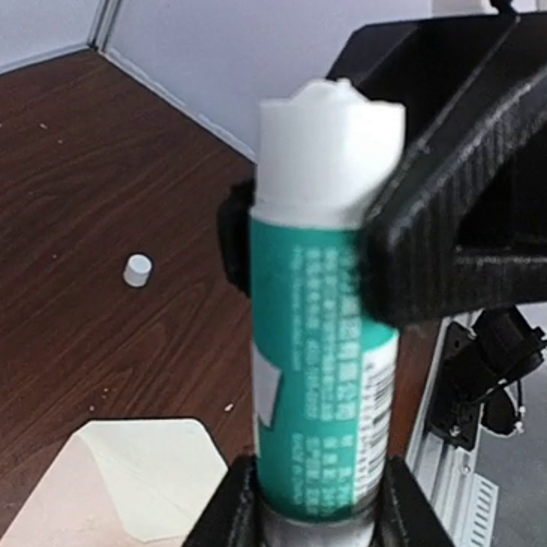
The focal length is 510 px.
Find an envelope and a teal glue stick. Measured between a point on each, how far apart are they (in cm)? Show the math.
Envelope: pixel (128, 486), depth: about 32.9 cm
Teal glue stick: pixel (331, 143), depth: about 6.4 cm
Offset across the image: about 25.7 cm
Depth offset = 32.9 - 6.4 = 26.5 cm
Total distance = sqrt(offset across the image^2 + depth offset^2) = sqrt(25.7^2 + 26.5^2) = 36.9 cm
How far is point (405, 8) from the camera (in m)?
0.625
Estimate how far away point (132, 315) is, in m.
0.451
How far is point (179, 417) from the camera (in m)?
0.400
